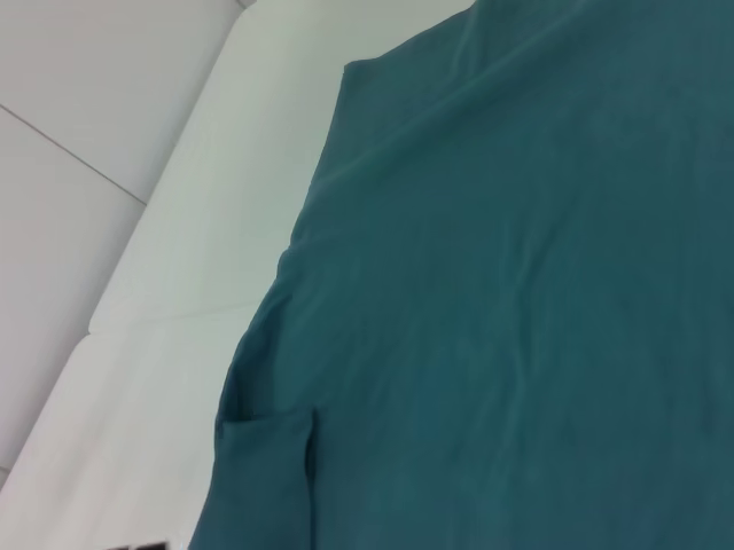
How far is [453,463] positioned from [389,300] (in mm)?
145

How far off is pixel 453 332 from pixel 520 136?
15.7 centimetres

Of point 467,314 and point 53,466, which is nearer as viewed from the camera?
point 467,314

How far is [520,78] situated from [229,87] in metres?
0.557

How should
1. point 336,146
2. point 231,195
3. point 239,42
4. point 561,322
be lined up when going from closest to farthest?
1. point 561,322
2. point 336,146
3. point 231,195
4. point 239,42

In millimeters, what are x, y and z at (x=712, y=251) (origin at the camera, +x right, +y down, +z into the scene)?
(169, -13, 351)

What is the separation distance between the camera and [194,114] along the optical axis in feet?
3.332

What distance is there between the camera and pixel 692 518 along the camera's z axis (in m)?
0.292

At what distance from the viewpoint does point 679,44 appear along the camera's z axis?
439 mm

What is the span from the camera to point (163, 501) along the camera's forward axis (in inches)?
22.00

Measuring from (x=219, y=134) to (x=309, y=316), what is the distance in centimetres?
44.1

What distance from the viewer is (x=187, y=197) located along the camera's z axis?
869 mm

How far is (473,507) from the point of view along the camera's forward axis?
0.365 meters

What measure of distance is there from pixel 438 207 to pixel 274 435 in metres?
0.205

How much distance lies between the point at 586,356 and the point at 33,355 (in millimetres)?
700

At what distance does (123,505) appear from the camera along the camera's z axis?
593 millimetres

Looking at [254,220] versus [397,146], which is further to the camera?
[254,220]

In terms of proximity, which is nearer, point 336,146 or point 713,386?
point 713,386

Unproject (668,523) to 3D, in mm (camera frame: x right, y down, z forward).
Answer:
(124, 104, 297)

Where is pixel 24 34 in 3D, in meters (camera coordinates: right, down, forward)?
(-0.432, -0.300, 0.866)

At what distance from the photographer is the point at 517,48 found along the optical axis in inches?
21.07

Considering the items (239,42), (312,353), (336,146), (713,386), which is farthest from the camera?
(239,42)

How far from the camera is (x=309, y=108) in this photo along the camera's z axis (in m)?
0.768
